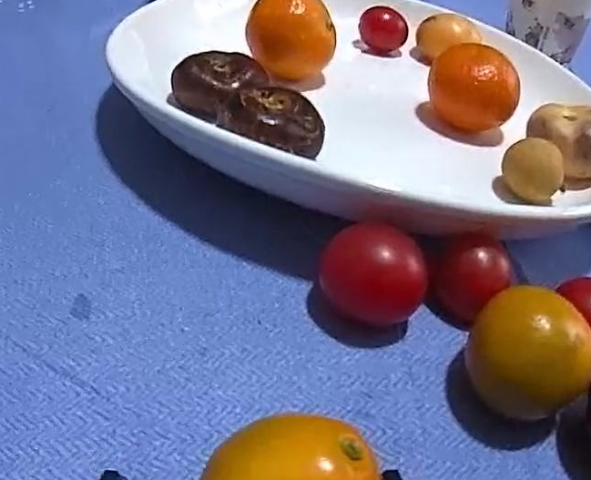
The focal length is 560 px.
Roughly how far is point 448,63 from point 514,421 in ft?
0.554

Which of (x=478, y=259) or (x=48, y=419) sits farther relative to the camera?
(x=478, y=259)

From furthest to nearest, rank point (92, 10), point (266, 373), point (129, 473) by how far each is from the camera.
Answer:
point (92, 10)
point (266, 373)
point (129, 473)

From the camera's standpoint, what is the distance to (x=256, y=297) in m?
0.172

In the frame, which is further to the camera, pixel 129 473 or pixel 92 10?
pixel 92 10

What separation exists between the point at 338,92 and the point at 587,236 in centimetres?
13.8

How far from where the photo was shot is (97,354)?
0.149m

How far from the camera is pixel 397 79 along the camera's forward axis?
12.00 inches

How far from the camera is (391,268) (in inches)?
6.13

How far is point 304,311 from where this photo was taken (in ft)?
0.558

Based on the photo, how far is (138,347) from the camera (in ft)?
0.499

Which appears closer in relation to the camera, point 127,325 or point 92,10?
point 127,325

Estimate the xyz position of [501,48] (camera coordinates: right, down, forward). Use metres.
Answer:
(0.132, -0.127, 0.330)

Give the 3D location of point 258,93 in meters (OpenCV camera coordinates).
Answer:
(-0.013, -0.056, 0.209)

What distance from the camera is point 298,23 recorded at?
252 mm

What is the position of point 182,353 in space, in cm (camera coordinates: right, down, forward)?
(-3.2, 3.2, 15.2)

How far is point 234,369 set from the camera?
0.151m

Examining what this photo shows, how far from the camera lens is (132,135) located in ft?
0.780

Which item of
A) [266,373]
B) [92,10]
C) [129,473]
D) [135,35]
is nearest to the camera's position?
[129,473]

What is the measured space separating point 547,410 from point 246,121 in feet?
0.445

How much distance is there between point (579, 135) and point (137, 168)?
7.45 inches

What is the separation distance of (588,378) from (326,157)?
13.4 cm

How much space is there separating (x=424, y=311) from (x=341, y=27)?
0.757 ft
